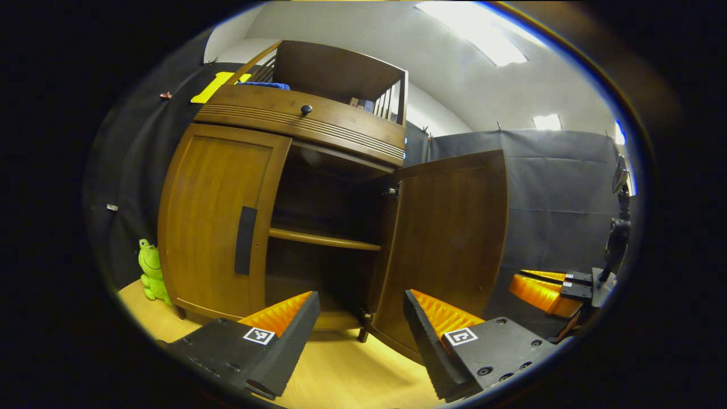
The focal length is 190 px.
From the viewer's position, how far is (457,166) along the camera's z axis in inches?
12.21

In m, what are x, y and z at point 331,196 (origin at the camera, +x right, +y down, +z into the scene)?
(-0.126, -0.048, 0.748)

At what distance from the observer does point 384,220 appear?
46.6 cm

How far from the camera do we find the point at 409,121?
1.283m

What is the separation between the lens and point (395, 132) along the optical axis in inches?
18.37

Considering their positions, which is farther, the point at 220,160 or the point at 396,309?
the point at 396,309

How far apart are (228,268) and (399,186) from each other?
457mm

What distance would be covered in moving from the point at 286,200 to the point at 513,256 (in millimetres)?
1202

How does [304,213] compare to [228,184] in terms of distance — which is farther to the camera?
[304,213]

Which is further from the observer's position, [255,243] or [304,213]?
[304,213]

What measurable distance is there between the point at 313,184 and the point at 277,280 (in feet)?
1.605

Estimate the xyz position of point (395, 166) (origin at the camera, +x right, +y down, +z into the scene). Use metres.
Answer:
(0.086, -0.122, 0.461)

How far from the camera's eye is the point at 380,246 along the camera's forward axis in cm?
45.4

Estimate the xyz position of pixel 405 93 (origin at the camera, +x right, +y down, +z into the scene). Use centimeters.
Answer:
(16.2, -48.4, 54.5)

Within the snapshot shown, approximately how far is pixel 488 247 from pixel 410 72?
237.8cm

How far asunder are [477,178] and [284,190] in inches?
25.88

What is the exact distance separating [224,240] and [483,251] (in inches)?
18.81

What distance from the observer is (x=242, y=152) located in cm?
31.0

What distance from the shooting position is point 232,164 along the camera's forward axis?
30.1 centimetres

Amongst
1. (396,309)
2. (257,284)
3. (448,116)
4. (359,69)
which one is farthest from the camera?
(448,116)

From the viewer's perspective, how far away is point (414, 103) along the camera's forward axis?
1.701 m

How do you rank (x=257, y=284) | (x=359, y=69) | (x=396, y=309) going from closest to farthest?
(x=257, y=284) < (x=396, y=309) < (x=359, y=69)

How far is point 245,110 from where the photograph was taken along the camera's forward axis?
304 mm
